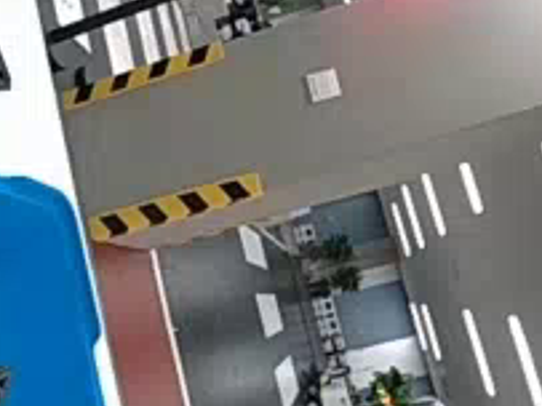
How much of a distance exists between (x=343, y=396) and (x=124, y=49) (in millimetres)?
6981

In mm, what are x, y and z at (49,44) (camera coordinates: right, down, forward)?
(-1046, -749, 2656)

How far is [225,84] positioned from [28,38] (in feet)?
6.393

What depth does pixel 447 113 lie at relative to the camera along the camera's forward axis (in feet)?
7.923

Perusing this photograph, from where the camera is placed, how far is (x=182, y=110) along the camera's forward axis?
257.4cm

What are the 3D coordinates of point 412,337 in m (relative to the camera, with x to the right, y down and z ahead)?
(2.424, 2.358, 10.304)

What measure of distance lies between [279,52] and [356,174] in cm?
64.4

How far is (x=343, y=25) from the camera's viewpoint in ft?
8.345

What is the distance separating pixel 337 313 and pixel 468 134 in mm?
8399

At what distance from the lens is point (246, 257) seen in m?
7.099

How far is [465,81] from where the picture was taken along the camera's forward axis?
242.8cm

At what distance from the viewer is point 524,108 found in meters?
2.377

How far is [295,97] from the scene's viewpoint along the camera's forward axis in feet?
8.245

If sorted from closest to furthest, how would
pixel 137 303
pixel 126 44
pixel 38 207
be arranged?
pixel 38 207
pixel 137 303
pixel 126 44

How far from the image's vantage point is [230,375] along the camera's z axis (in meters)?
4.615

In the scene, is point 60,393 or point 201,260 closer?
point 60,393

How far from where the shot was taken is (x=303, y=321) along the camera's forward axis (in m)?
10.568

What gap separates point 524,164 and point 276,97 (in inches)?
122.81

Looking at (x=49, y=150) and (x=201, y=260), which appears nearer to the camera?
(x=49, y=150)

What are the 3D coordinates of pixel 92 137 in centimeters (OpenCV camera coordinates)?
(-82.8, -30.1, 261.1)

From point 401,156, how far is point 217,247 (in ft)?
10.320

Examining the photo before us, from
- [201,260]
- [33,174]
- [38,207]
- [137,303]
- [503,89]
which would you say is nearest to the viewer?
[38,207]

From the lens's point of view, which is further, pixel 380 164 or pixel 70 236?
pixel 380 164
